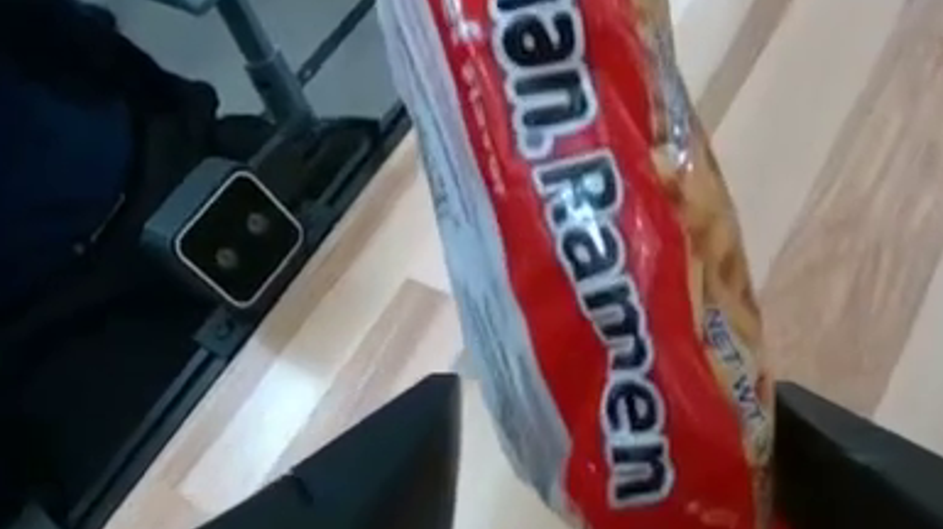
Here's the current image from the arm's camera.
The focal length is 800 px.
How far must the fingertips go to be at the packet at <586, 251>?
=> 39 millimetres
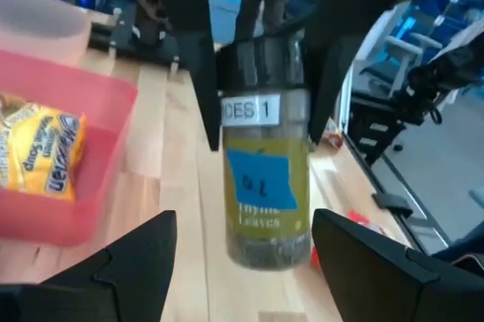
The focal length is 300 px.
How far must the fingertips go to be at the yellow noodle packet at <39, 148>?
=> 230 millimetres
